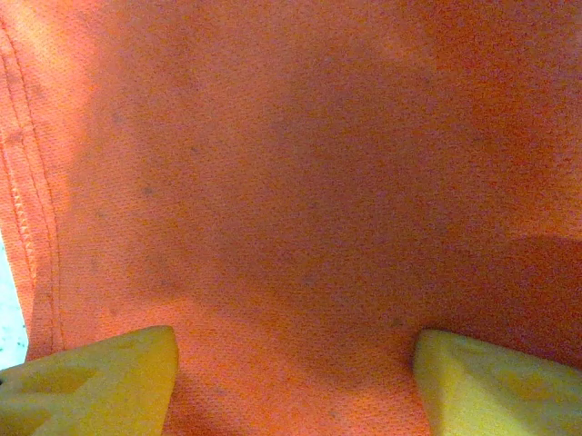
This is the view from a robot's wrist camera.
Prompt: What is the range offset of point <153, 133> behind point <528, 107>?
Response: about 3.1 cm

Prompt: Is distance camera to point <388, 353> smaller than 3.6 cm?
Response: no

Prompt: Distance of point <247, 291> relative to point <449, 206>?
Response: about 5.8 cm

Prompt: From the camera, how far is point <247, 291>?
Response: about 10.1 cm

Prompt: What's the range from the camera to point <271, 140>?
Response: about 9.4 cm

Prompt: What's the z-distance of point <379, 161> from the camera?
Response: about 8.4 cm

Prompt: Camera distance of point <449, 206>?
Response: about 8.1 cm

